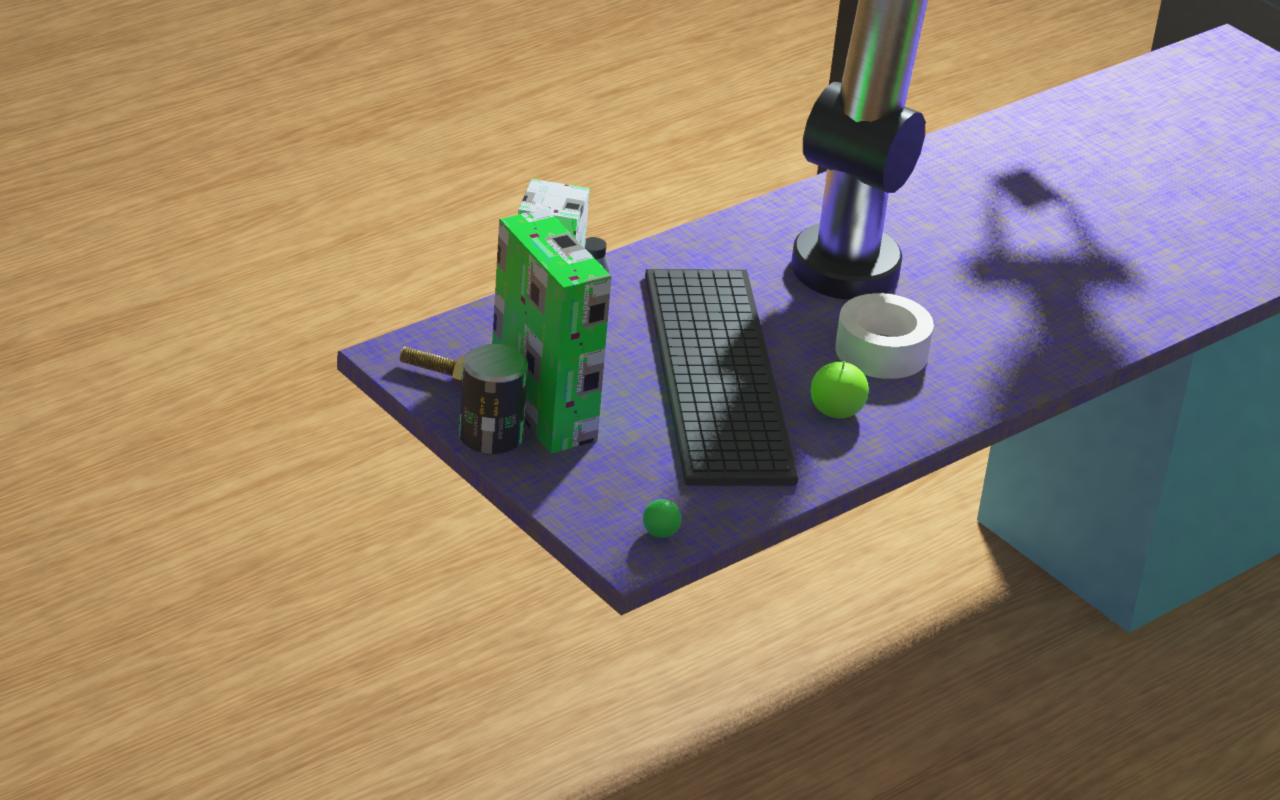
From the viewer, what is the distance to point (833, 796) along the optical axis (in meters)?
3.872

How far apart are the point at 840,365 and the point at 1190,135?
903 mm

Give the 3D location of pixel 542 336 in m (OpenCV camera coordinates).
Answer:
(-0.110, -0.072, 3.185)

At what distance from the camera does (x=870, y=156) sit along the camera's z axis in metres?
3.434

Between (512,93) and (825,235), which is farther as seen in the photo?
(512,93)

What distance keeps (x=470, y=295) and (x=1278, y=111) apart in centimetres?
145.0

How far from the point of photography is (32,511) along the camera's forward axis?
4.242 metres

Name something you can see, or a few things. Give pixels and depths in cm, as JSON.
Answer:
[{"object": "ball", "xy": [662, 518], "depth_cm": 310.2}]

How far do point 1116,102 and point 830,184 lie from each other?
700 millimetres

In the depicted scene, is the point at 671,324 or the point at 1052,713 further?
the point at 1052,713

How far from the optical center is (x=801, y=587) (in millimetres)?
4237

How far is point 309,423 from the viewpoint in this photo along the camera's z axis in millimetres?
4476

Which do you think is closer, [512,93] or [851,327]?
[851,327]

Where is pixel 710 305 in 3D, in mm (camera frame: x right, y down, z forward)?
(87, -117, 3487)

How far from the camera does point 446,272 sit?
191.40 inches

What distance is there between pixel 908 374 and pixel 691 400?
0.287m

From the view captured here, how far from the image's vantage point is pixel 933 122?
5420mm

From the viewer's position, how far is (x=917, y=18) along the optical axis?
3.386 metres
